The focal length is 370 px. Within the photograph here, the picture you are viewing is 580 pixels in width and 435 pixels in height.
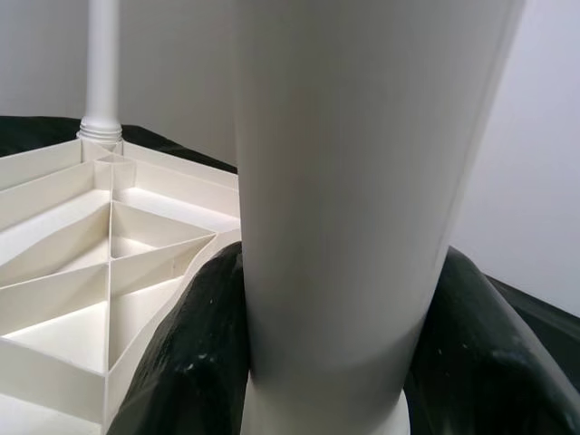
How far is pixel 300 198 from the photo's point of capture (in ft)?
0.179

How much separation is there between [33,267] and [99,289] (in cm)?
4.6

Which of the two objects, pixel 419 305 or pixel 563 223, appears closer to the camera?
pixel 419 305

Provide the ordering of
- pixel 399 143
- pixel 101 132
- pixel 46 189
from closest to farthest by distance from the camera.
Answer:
pixel 399 143
pixel 46 189
pixel 101 132

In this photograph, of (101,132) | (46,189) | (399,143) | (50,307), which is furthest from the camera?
(101,132)

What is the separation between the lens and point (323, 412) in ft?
0.228

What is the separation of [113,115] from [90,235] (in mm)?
218

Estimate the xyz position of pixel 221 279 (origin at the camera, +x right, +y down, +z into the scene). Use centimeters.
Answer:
(-1.3, 1.3, 6.9)

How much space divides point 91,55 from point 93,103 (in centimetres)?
5.4

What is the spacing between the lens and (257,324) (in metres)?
0.068

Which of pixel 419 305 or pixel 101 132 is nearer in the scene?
pixel 419 305

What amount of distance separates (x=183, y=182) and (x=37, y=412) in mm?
271

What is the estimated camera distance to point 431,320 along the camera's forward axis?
0.064 meters

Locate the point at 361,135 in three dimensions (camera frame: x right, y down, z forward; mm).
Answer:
(10, -11, 51)

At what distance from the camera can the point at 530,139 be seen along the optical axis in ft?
1.273

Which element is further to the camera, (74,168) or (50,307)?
(74,168)

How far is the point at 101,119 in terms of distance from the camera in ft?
1.455

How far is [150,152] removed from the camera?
0.425 m

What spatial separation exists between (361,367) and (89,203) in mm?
341

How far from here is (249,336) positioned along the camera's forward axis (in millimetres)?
71

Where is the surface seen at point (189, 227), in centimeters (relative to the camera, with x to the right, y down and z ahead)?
(-9.1, 1.3, 33.5)

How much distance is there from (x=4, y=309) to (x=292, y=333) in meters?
0.213

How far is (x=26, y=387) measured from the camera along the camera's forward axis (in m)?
0.178
